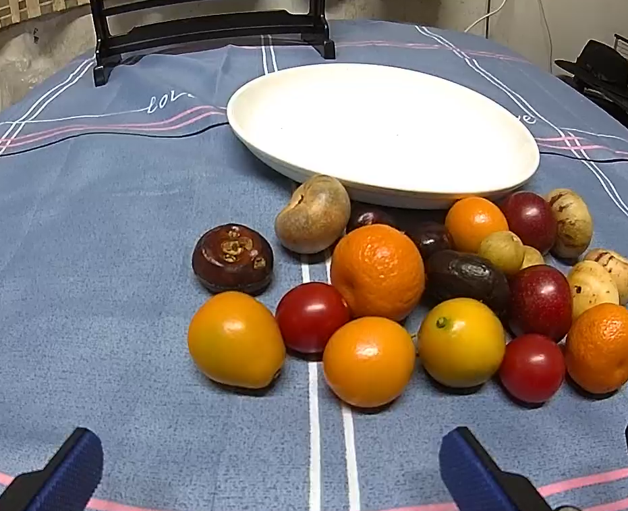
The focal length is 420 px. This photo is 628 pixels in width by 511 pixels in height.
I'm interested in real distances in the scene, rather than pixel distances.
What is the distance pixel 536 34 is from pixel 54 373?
164.4 cm

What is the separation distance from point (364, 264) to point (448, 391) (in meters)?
0.067

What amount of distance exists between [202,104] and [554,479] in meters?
0.403

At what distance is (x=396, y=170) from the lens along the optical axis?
30.3cm

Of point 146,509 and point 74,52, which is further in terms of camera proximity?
point 74,52

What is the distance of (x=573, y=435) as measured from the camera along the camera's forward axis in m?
0.148

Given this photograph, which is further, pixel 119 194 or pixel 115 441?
pixel 119 194

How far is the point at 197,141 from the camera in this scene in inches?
13.22

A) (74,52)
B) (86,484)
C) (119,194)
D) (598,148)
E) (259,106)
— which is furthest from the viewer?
(74,52)

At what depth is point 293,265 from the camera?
228 millimetres

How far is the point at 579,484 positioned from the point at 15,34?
1.620 m

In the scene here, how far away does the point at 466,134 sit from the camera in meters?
0.360

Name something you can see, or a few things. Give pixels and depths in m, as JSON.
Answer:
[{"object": "white oval plate", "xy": [377, 127], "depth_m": 0.360}]

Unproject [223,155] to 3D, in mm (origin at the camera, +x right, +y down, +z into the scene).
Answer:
(-69, -80, 314)

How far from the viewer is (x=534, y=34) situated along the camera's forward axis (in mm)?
1191

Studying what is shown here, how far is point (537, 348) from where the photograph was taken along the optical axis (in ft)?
0.524

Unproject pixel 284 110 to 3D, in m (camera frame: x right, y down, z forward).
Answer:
(-0.025, -0.135, 0.369)

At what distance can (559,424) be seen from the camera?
0.502 feet
